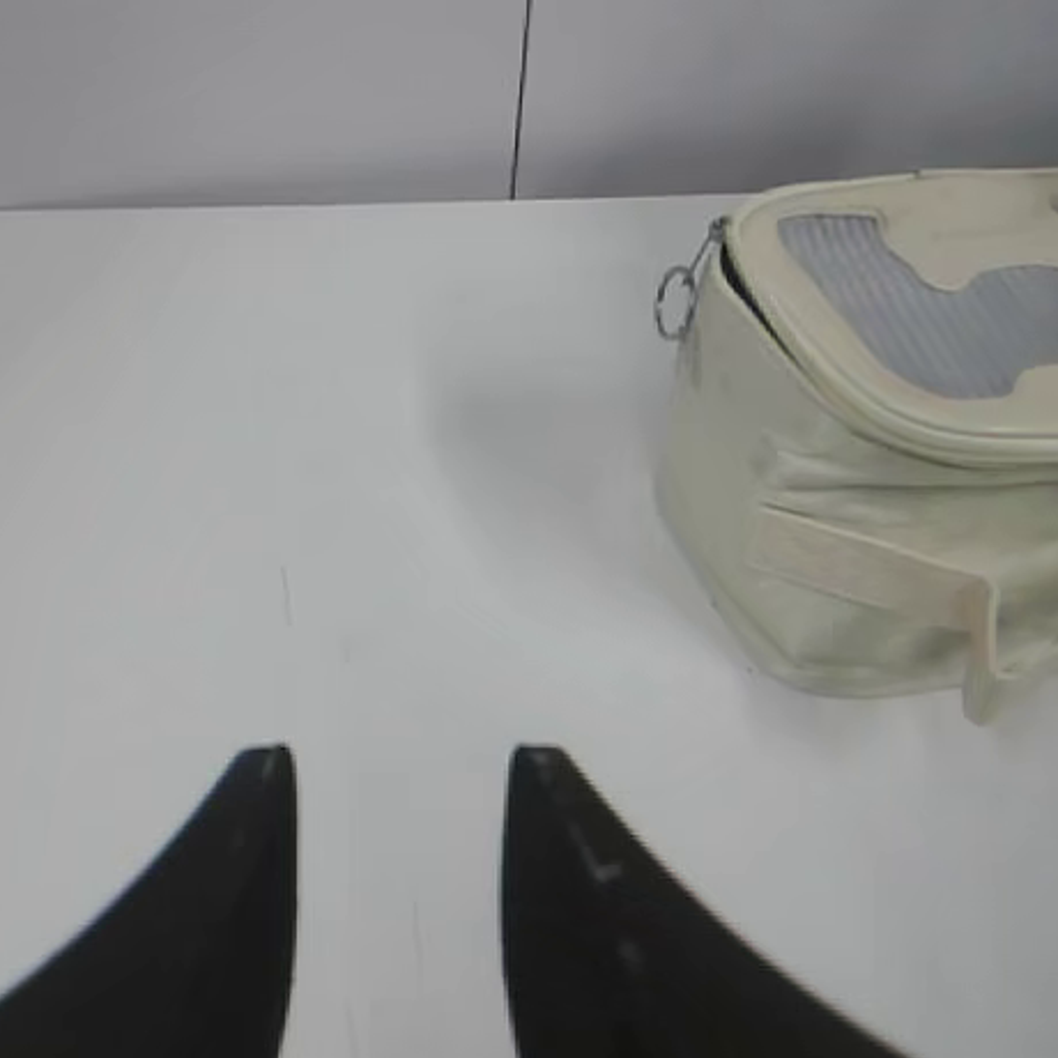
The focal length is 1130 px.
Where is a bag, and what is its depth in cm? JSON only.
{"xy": [879, 507], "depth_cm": 39.2}
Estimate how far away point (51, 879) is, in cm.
39.3
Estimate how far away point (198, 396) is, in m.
0.59
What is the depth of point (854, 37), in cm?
71.2
